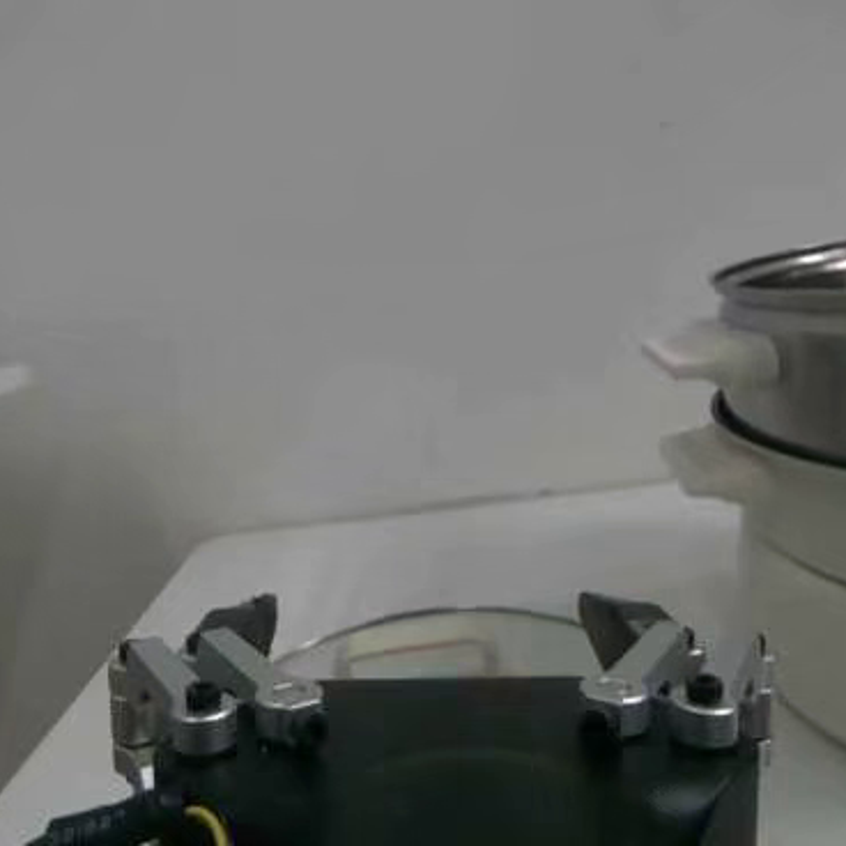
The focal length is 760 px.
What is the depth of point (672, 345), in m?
0.374
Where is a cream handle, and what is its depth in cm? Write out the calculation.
Pixel: (718, 352)
Opposite edges: (644, 352), (775, 352)
Size in pixels = 775 - 644 = 131 px
Actual size: about 6.2 cm
Depth = focal length * actual size / size in pixels = 760 * 6.2 / 131 = 36.0 cm
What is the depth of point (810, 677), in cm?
35.7
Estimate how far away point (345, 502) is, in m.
0.761
